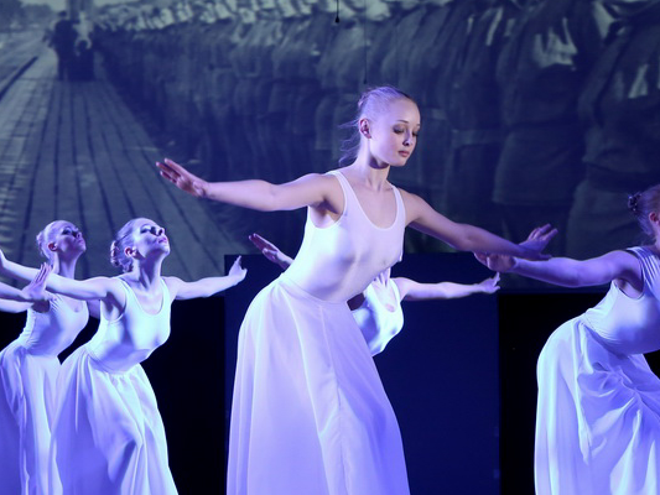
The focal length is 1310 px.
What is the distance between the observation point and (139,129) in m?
7.21

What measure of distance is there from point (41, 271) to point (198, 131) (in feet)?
6.63

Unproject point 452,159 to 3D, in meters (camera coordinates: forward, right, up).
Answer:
(7.12, 0.66, 0.48)

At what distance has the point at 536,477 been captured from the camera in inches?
226

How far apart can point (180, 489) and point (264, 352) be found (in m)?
2.97

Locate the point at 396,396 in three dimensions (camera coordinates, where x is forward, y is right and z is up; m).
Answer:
(6.92, 0.35, -0.79)

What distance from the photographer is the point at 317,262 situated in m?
4.56

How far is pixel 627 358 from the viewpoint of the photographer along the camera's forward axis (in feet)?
19.1

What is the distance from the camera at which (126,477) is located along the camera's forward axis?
6.15m

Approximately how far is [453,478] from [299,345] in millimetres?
2595

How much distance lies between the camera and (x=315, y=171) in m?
7.17

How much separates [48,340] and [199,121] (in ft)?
4.84

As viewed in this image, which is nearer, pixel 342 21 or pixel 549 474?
pixel 549 474

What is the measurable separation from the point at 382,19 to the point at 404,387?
2027 mm

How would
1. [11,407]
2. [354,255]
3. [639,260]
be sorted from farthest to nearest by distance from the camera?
[11,407] → [639,260] → [354,255]

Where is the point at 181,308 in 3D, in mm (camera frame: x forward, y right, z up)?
(7339, -838, -345)

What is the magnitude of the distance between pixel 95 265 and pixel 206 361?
847 mm

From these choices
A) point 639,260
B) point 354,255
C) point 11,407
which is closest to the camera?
point 354,255

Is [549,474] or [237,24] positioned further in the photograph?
[237,24]

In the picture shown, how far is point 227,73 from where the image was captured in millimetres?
7244

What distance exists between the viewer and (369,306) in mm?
6385

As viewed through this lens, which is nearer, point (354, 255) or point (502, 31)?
point (354, 255)

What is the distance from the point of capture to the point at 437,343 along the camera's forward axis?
6979mm
